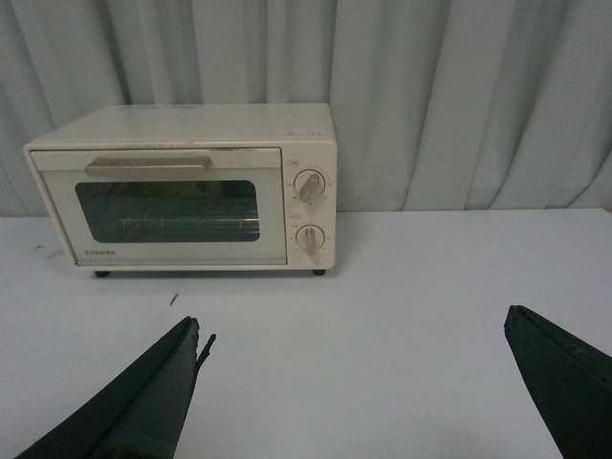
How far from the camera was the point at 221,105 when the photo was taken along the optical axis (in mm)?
569

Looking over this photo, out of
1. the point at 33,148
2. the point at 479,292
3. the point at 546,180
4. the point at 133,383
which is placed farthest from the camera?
the point at 546,180

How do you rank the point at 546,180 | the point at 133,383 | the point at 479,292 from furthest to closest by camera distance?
1. the point at 546,180
2. the point at 479,292
3. the point at 133,383

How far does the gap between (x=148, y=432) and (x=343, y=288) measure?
45.3 centimetres

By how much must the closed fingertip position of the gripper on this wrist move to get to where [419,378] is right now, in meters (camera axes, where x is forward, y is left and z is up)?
(0.293, -0.109, -0.127)

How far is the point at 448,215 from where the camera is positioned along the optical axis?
70.8 centimetres

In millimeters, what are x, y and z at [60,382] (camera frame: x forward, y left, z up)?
(388, 253, -152)

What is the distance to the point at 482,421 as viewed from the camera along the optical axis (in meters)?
0.351

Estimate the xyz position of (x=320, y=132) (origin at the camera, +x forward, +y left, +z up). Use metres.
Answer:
(0.457, -0.017, 0.122)

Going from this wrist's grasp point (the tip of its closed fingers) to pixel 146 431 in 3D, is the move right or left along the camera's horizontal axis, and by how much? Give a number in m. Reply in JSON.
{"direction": "left", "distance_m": 0.039}

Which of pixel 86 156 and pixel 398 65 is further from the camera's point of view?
pixel 398 65

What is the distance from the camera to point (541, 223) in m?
0.686

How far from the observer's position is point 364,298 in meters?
0.505

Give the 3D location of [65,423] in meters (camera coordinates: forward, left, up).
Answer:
(0.064, 0.041, -0.032)

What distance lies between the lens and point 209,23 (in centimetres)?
51.2

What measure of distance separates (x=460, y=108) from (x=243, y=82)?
1.081ft

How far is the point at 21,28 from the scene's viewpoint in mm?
505

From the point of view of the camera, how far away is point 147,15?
502 mm

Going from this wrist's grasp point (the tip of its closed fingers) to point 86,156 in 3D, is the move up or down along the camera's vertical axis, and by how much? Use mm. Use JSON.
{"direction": "up", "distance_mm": 108}

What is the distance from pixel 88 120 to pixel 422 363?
0.518 m

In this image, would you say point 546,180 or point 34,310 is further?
point 546,180

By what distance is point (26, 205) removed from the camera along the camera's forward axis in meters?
0.665

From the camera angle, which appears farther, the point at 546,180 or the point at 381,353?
the point at 546,180

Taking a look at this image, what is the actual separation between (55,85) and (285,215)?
398mm

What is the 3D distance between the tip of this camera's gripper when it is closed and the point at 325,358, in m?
0.337

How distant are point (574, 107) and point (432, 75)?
228 millimetres

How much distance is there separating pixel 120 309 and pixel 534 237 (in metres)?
0.654
